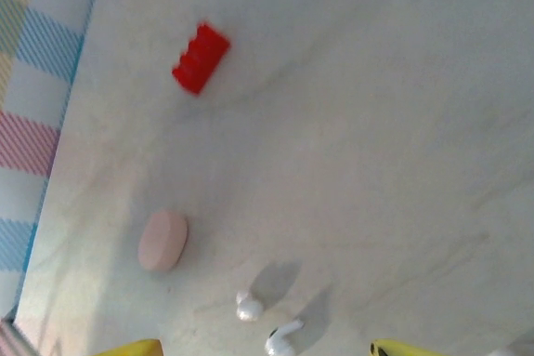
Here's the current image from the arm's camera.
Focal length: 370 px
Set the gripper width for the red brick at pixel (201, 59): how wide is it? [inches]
Roughly 1.4 inches
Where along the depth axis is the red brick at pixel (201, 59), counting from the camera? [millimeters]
Roughly 353 millimeters
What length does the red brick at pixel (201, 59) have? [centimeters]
Roughly 6.2 centimeters
